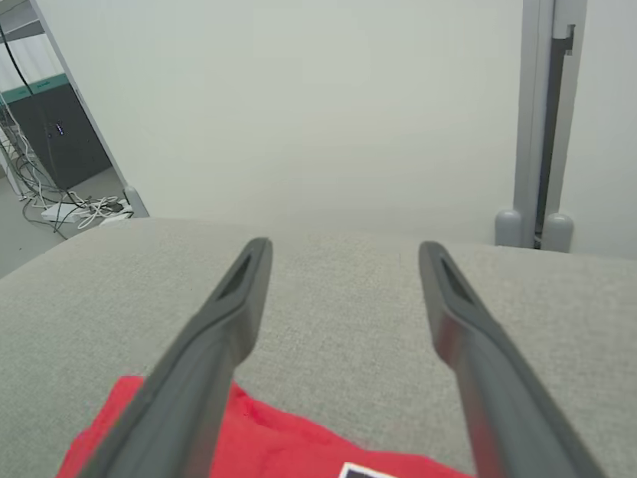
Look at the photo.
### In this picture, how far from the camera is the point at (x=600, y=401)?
18.6 centimetres.

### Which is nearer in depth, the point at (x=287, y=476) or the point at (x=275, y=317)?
The point at (x=287, y=476).

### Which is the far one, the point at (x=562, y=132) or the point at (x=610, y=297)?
The point at (x=562, y=132).

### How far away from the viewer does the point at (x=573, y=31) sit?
41.5 centimetres.

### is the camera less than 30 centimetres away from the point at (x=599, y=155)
No.

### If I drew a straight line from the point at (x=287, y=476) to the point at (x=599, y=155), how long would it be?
54.6 centimetres.

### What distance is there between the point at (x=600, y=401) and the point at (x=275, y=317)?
21.7 centimetres.

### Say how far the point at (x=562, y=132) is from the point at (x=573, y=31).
12.6 centimetres.

